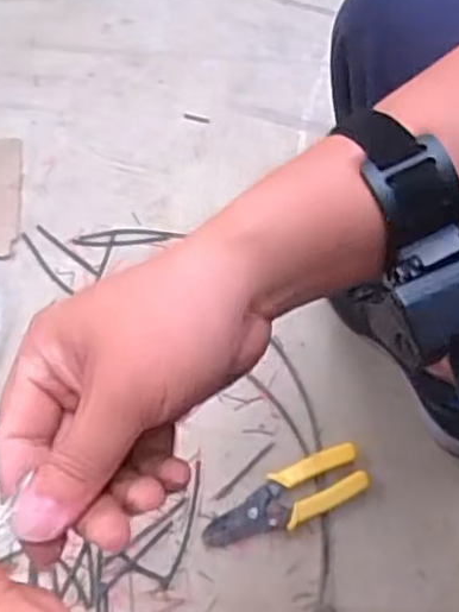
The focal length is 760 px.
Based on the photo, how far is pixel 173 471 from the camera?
30.9cm

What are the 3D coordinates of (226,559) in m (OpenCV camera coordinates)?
(0.000, 0.231, 0.764)

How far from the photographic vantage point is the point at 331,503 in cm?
76.7

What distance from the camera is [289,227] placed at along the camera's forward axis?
0.962ft

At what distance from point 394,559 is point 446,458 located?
110mm

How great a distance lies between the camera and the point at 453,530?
30.43 inches

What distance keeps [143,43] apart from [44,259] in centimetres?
34.0

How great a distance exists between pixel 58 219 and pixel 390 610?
1.759 feet

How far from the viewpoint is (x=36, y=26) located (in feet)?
3.337

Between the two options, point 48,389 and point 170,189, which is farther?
point 170,189

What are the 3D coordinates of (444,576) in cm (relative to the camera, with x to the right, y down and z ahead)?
(20.4, 25.0, 75.6)

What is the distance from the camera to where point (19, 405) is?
299mm

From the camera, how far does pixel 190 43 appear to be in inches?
39.55

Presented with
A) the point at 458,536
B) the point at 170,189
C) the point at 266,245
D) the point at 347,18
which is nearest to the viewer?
the point at 266,245

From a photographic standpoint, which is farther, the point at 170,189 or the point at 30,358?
the point at 170,189

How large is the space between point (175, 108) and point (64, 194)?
17.8cm

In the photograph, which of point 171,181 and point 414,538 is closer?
point 414,538

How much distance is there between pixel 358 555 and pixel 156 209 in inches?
17.00

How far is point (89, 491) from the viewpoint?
0.288m

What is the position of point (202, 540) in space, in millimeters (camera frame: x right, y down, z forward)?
(-23, 215, 771)

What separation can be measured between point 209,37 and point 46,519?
853 millimetres

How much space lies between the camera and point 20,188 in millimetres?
914

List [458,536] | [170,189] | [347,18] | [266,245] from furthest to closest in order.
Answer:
[170,189]
[458,536]
[347,18]
[266,245]
